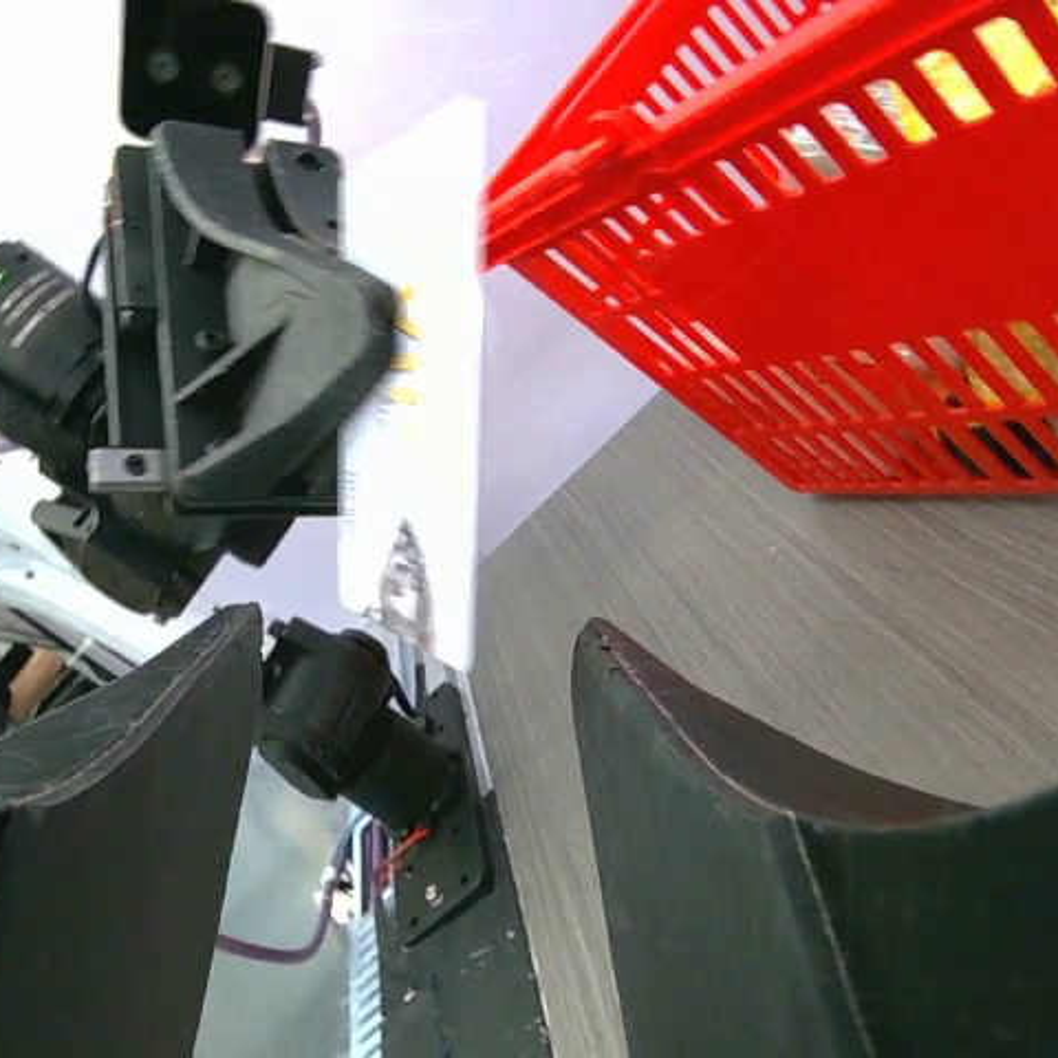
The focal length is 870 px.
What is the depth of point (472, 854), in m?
0.481
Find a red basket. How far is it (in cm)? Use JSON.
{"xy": [882, 296], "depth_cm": 29.4}
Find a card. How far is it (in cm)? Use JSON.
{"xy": [408, 527], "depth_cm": 14.7}
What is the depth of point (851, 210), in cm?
26.6
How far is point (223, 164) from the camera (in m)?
0.220
